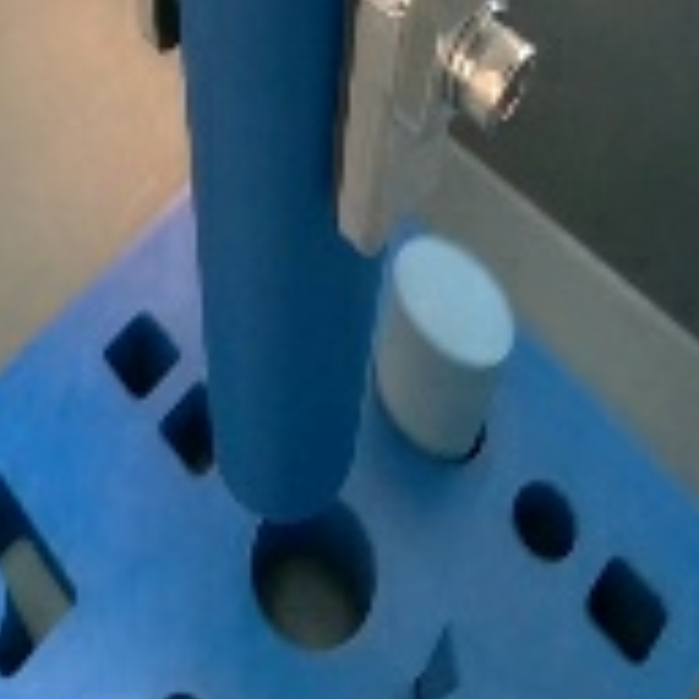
[request] Guess how far pixel (505, 374) is from the lens. Answer in a sentence.
[reply] The distance between the lens and pixel (505, 374) is 33.6 cm.
[request] Which is nearer in depth, pixel (122, 308) or pixel (248, 215)? Answer in a sentence.
[reply] The nearer to the camera, of pixel (122, 308) and pixel (248, 215), is pixel (248, 215).
[request] Depth reading at pixel (597, 188)? Answer in a sentence.
[reply] Pixel (597, 188) has a depth from the camera of 40.6 cm.
